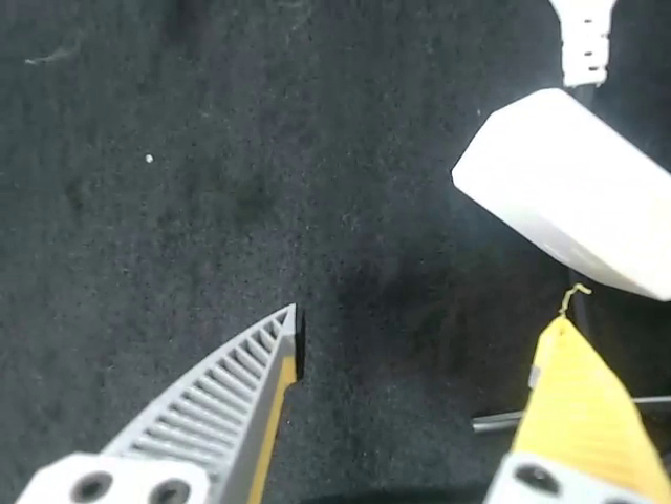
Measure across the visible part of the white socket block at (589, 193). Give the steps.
Real size ≈ 3.2 cm
Edges: (547, 252), (627, 141)
Apparent size = √((627 - 547)² + (252 - 141)²) = 137 px
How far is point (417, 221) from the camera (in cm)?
13.2
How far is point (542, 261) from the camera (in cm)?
12.7
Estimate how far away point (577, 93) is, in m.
0.122
